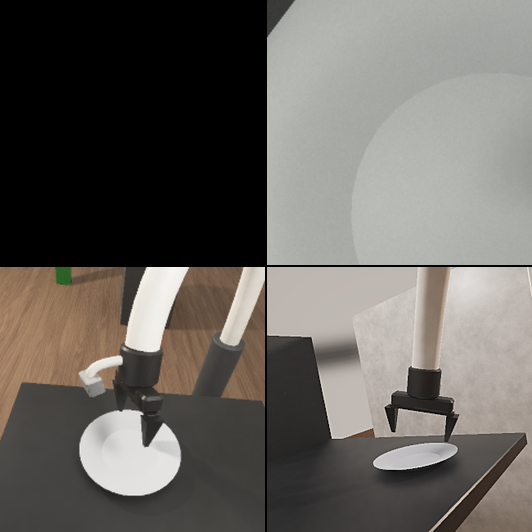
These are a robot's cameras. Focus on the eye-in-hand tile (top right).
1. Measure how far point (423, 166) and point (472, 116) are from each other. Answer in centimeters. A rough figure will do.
2 cm
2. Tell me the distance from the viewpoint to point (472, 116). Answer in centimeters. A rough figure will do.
14 cm
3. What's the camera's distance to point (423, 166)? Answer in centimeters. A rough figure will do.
15 cm
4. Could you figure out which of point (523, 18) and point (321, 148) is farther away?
Point (321, 148)
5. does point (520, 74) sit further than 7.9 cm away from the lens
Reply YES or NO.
YES
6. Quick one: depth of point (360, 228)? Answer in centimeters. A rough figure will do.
16 cm
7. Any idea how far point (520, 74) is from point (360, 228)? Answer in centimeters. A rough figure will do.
7 cm
